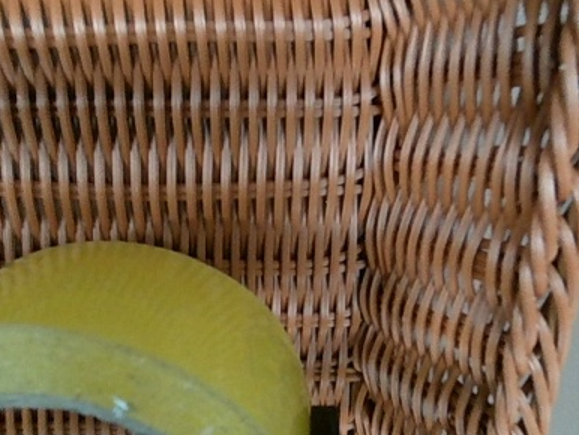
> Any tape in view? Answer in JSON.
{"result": true}
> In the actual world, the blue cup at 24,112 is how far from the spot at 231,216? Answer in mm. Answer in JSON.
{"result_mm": null}
